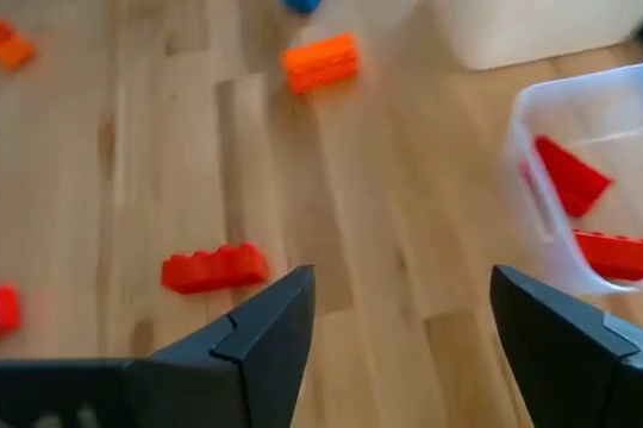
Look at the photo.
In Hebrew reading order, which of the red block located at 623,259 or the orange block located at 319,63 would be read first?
the red block
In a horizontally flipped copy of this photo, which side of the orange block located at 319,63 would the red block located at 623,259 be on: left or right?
left
